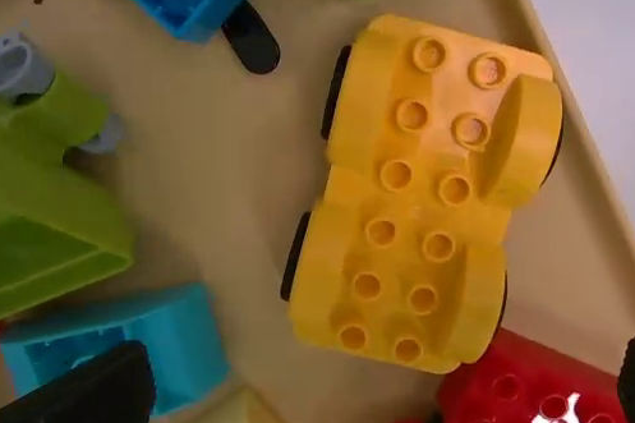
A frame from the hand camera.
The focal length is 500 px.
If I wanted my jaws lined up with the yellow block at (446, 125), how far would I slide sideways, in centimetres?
Estimate: 1.6cm to the right.
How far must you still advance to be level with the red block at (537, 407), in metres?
That'd be 0.036m.
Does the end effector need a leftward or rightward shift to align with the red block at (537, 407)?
From what I can see, right.
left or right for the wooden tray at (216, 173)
For the wooden tray at (216, 173), it's left.
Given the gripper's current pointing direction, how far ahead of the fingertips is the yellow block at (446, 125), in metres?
0.055m in the pointing direction.
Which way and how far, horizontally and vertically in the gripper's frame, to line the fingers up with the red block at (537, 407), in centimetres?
Shift 4.6cm to the right and 5.5cm down.
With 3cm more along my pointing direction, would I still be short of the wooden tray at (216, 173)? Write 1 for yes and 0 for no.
1
